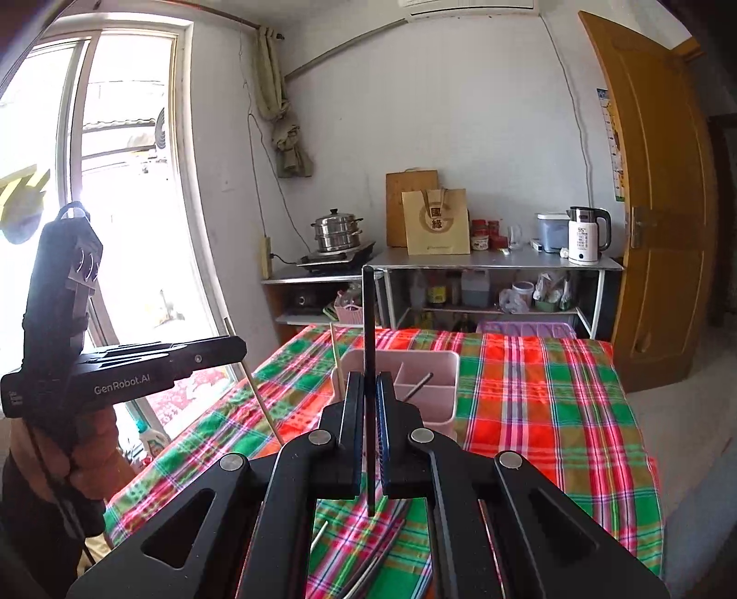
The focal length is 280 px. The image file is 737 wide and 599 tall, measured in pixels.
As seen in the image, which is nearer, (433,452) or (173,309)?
(433,452)

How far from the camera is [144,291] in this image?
2.807 meters

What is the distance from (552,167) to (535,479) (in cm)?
164.6

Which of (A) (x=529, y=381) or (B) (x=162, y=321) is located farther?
(B) (x=162, y=321)

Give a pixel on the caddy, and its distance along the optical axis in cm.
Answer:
[445,369], 33.9 cm

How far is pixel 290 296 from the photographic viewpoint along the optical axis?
1.730 m

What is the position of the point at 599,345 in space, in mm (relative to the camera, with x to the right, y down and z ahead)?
(523, 81, 472)

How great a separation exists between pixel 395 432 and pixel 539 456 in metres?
0.341

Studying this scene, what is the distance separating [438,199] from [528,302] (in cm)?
71.6

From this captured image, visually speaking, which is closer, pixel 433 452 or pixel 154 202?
pixel 433 452

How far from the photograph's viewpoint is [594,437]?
27.9 centimetres

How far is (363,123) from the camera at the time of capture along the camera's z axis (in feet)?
4.727

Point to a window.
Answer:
(115, 184)

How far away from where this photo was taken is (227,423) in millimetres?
448

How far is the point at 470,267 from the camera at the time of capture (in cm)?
112.3

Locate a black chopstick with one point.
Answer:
(369, 323)

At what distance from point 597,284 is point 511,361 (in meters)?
0.886

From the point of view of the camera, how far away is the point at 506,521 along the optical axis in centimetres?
4.8

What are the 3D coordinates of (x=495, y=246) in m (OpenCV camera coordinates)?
(0.662, -0.325, 1.328)

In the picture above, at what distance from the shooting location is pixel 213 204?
1.213 m
